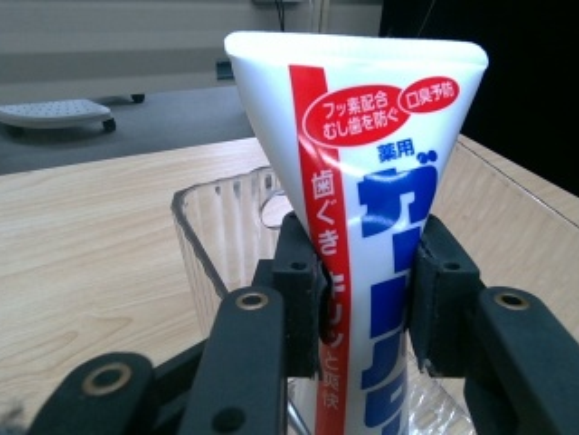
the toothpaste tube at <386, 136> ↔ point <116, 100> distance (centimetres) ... 228.5
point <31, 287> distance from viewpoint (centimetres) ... 23.1
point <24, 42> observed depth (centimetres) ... 108.2
